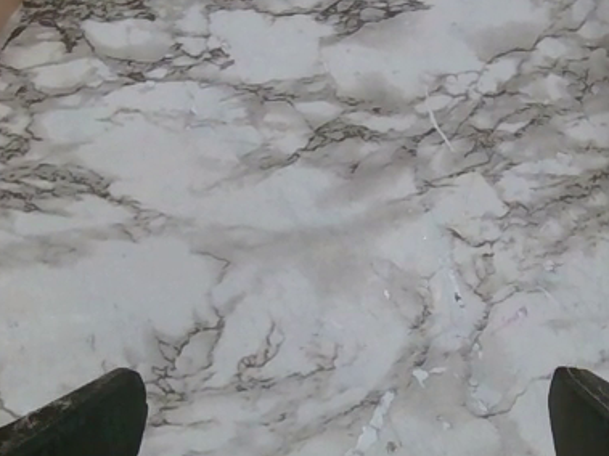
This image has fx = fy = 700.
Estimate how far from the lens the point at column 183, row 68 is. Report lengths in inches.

About 14 in

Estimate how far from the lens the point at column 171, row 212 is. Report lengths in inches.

About 13 in

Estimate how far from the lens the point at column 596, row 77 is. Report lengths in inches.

About 17 in

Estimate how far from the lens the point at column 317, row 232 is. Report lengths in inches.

About 14 in

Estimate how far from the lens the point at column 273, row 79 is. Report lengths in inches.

About 14 in

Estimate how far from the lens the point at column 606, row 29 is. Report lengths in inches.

About 17 in

